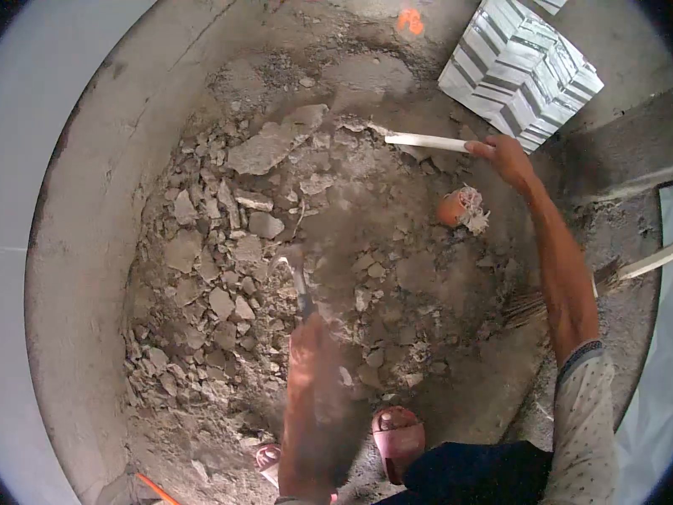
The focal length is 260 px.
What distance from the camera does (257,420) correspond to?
457 mm

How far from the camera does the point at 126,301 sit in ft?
1.411

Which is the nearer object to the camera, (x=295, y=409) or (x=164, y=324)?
(x=295, y=409)

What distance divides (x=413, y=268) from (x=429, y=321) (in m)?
0.111

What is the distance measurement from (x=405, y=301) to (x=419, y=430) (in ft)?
1.018

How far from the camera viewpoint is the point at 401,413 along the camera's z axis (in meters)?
0.458

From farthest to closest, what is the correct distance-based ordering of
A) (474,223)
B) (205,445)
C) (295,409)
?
(205,445) > (474,223) > (295,409)

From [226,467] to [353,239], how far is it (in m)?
0.652

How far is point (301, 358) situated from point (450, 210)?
1.277 ft

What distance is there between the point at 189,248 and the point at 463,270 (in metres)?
0.549

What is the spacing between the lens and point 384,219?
1.566 feet

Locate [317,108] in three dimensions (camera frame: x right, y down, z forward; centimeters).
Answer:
(-3.7, -29.3, 46.9)

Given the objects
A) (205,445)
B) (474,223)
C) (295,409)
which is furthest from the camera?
(205,445)

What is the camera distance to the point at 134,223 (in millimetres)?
389

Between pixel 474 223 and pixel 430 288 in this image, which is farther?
pixel 430 288

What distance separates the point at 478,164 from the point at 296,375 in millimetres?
534

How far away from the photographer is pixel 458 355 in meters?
0.475

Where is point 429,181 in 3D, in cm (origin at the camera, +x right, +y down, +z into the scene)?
(18.8, -14.3, 48.6)

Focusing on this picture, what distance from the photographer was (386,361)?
462 mm

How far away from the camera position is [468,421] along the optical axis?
472 mm

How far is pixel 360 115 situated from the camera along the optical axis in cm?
46.8

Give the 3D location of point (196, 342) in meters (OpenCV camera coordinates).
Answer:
(-0.283, 0.182, 0.447)
